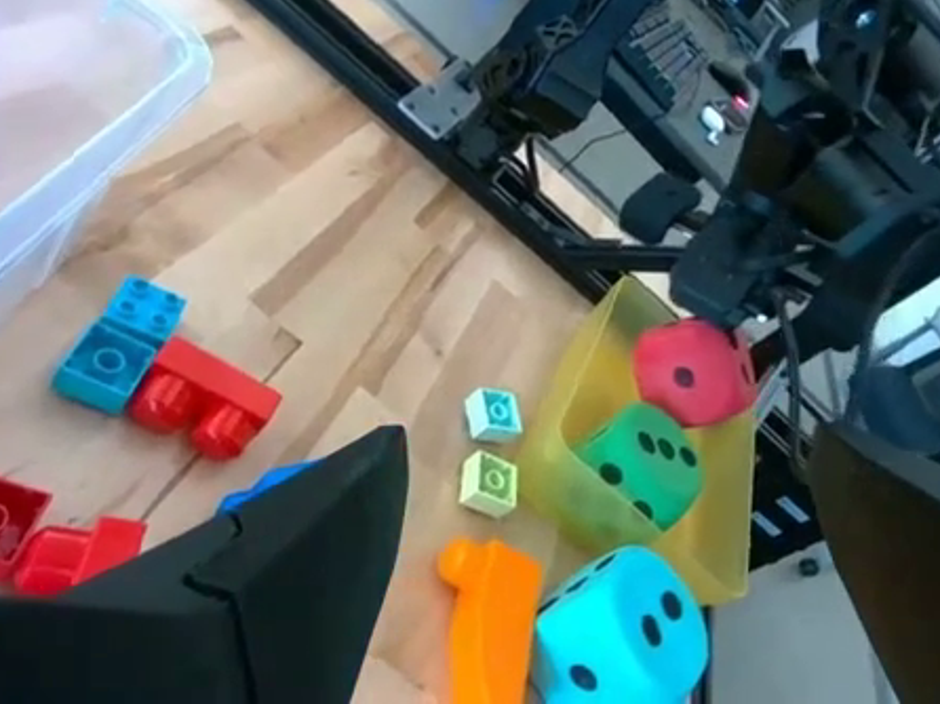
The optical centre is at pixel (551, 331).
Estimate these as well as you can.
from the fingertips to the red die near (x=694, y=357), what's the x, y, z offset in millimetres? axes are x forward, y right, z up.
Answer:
[417, 100, -1]
